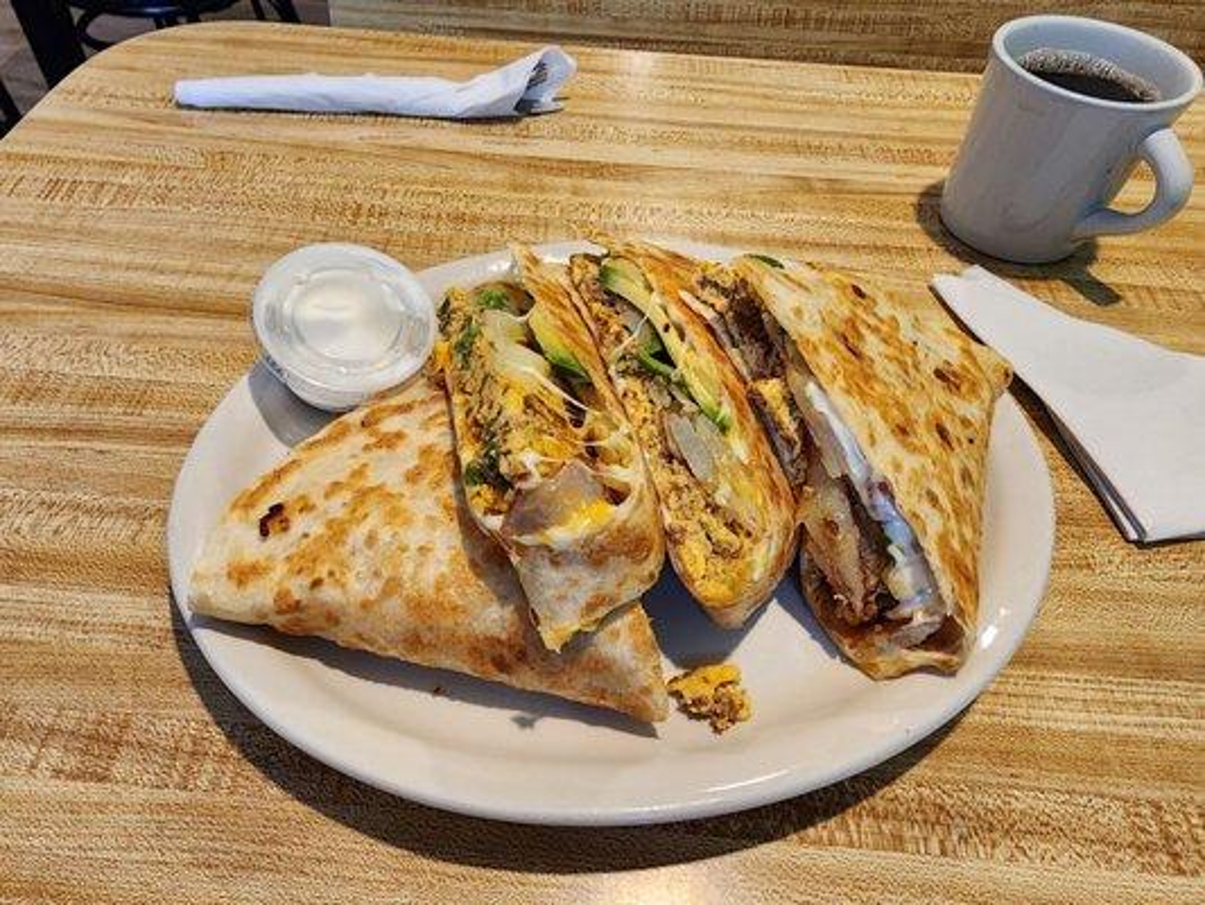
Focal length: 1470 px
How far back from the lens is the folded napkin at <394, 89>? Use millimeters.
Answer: 757
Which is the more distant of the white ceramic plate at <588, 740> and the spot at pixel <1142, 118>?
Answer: spot at pixel <1142, 118>
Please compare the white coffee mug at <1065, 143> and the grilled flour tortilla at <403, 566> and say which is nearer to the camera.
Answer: grilled flour tortilla
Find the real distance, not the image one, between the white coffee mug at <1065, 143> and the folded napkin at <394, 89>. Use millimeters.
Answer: 333
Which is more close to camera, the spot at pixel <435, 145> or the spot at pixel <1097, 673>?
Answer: spot at pixel <1097, 673>
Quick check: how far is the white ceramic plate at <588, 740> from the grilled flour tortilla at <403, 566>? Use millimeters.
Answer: 83
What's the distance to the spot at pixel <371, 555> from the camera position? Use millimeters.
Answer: 485
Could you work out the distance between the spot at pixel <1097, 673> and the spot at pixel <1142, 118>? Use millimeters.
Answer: 256
